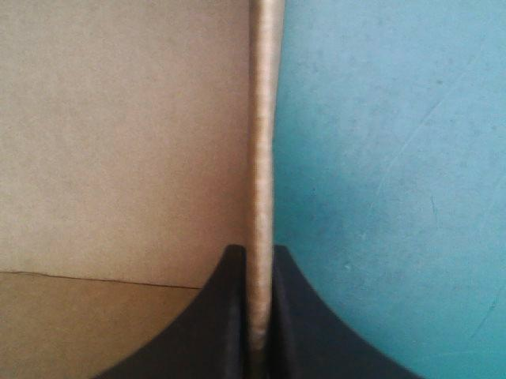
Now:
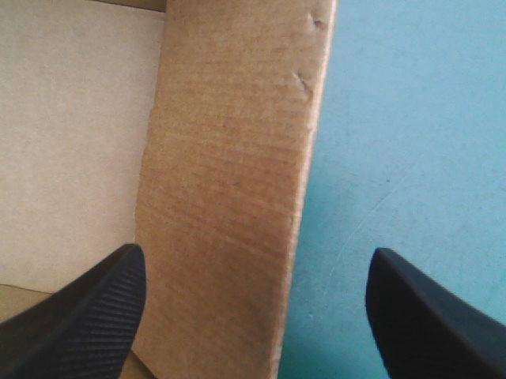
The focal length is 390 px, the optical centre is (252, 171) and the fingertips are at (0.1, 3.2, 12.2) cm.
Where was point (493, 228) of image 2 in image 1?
out of view
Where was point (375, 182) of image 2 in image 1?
[422, 87]
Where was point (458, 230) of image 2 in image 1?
out of view
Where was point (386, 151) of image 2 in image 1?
[435, 42]
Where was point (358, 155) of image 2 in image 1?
[397, 50]
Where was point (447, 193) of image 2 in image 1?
out of view
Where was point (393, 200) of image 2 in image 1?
[448, 108]
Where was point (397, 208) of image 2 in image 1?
[454, 117]
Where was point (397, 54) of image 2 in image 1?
out of view
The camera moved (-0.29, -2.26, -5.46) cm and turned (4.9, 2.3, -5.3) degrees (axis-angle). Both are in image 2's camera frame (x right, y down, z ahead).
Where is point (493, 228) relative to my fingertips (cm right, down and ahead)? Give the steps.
In image 1: out of view, so can't triangulate
Depth ~ 23.2 cm
Right of the camera = (x - centre x) * depth / focal length = (493 - 252) * 23.2 / 390 = 14.3 cm
Down from the camera = (y - centre y) * depth / focal length = (228 - 171) * 23.2 / 390 = 3.4 cm
Offset = (right, down, depth) - fingertips = (14.3, 3.4, 23.2) - (0.1, 3.2, 12.2) = (14.2, 0.2, 11.0) cm
Between the fingers? no
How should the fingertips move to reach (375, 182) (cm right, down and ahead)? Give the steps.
In image 1: (422, 87)
Lens distortion: small
With the camera's turn undone = (422, 87) rotated by (-4.9, -2.3, 5.3) degrees = (407, 137)
Disparity in y = 137 - 182 = -45 px
Pixels from centre = 137 - 171 = -34 px
Depth = (focal length * move down - pixels from centre * move ahead) / disparity = (390 * (-2.26) - (-34) * (-5.46)) / (-45) = (-881.4 - 185.64) / (-45) = -1067.04 / (-45) = 23.7 cm
Right of the camera = (x - centre x) * depth / focal length = (375 - 252) * 23.7 / 390 = 7.5 cm
Down from the camera = (y - centre y) * depth / focal length = (182 - 171) * 23.7 / 390 = 0.7 cm
Offset = (right, down, depth) - fingertips = (7.5, 0.7, 23.7) - (0.1, 3.2, 12.2) = (7.4, -2.5, 11.5) cm
Between the fingers? no
